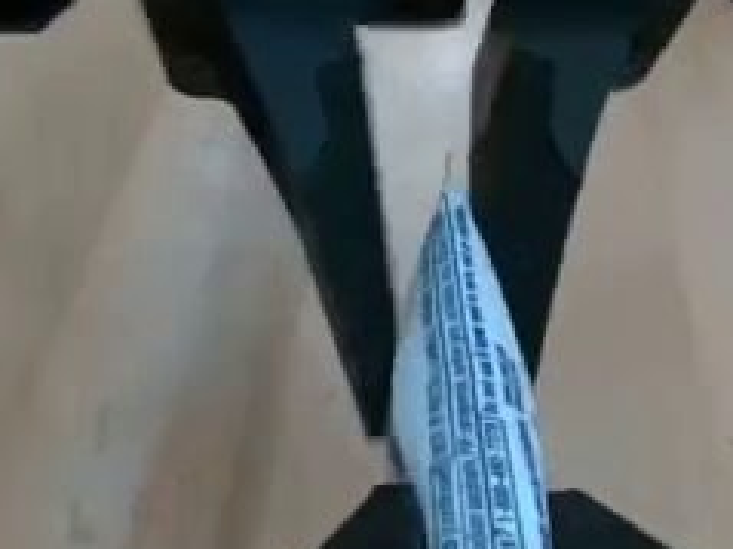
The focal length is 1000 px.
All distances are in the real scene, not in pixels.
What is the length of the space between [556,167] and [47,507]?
9.8 cm

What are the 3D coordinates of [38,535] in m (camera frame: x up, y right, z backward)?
(-0.042, -0.053, -0.159)

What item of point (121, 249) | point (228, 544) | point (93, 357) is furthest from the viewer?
point (121, 249)

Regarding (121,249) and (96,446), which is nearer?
(96,446)

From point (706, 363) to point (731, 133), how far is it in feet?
0.345

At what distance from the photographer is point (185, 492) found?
0.561 ft

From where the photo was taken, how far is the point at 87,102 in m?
0.247

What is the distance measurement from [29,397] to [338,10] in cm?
9.4

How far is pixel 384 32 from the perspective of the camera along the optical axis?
11.96 inches

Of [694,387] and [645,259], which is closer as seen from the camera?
[694,387]

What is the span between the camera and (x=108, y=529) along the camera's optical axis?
0.533ft

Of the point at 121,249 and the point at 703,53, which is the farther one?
the point at 703,53

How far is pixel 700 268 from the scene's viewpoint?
25.2cm

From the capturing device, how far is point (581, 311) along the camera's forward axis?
0.230 meters

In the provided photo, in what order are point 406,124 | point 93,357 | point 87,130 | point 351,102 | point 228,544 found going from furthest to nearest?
point 406,124 → point 87,130 → point 93,357 → point 228,544 → point 351,102

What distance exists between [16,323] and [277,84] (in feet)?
0.304

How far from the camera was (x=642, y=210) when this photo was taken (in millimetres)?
266

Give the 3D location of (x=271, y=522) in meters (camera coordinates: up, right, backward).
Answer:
(-0.043, -0.016, -0.170)

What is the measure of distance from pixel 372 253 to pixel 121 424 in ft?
0.246

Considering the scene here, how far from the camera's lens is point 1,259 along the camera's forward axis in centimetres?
20.2

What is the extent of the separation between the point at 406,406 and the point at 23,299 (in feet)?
0.363

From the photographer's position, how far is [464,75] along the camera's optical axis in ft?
0.965

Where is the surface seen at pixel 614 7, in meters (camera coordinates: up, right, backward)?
(0.034, 0.032, -0.133)
